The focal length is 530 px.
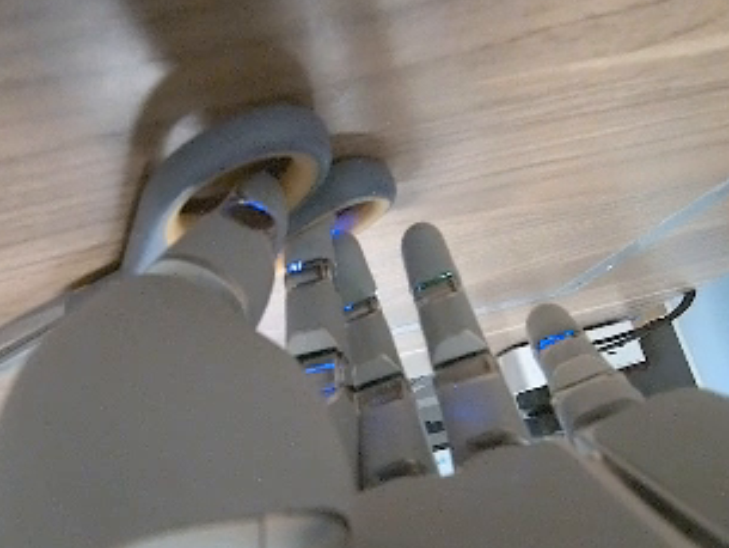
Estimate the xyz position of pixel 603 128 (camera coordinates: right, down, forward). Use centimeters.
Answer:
(7.4, -4.2, 19.9)

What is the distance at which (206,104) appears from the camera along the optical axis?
0.388 ft

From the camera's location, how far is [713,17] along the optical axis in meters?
0.162

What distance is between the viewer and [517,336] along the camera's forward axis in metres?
0.577

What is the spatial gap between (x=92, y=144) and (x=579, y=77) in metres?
0.130

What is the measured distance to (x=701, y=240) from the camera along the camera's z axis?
15.96 inches

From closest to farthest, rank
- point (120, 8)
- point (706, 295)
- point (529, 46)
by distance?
point (120, 8) < point (529, 46) < point (706, 295)

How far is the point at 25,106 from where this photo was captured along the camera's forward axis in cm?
9.9

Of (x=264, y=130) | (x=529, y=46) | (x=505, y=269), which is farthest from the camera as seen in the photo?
(x=505, y=269)

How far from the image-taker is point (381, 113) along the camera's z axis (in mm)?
146

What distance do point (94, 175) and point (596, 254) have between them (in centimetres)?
30.8

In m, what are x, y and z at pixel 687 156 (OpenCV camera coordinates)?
(0.124, -0.040, 0.249)

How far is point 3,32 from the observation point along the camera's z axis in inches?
3.34

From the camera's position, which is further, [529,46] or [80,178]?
[529,46]

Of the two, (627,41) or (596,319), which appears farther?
(596,319)

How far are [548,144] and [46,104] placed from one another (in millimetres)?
155

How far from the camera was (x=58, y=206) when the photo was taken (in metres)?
0.130

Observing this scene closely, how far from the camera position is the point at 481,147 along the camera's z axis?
0.182 metres

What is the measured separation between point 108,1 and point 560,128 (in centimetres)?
14.2

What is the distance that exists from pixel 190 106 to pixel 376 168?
0.194ft

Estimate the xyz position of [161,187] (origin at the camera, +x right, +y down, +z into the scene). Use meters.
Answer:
(-0.050, -0.019, 0.126)

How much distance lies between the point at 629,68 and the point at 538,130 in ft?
0.084

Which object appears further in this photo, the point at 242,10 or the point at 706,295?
the point at 706,295
